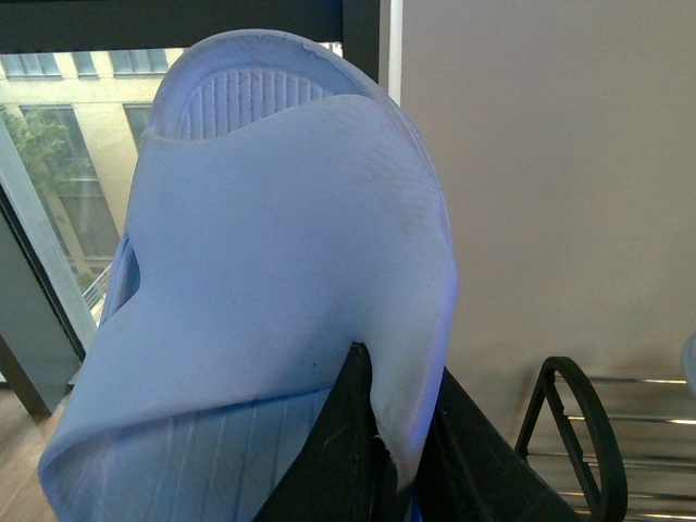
Need to know if the spot at pixel x=422, y=452 is further from the camera than the spot at pixel x=601, y=211. Write 1 for yes and 0 for no.
0
Can you tell how far the spot at pixel x=344, y=148 is from the camera? Give it in centimeters.
10.5
How do the spot at pixel x=601, y=131 and the spot at pixel x=306, y=435 compare, which is closer to the camera?
spot at pixel x=306, y=435
how far away is the spot at pixel x=214, y=443 from the camera in this shot
Give it in centimeters.
11.2
Checking: how far is the spot at pixel x=638, y=19 from my camera right now? Give it in centimeters.
36.2
